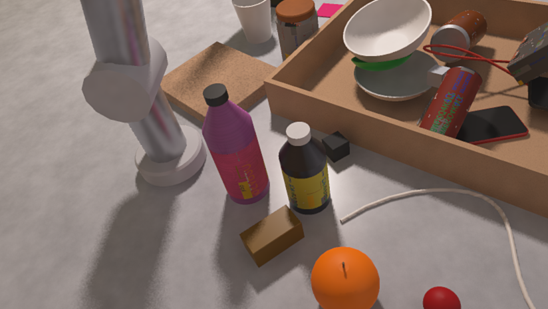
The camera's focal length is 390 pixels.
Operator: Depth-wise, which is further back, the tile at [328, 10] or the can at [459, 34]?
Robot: the tile
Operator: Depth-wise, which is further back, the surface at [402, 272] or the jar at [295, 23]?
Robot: the jar at [295, 23]
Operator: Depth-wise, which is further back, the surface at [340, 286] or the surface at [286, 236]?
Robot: the surface at [286, 236]
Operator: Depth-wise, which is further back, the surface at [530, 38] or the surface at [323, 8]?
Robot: the surface at [323, 8]
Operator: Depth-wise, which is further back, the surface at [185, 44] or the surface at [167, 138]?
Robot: the surface at [185, 44]
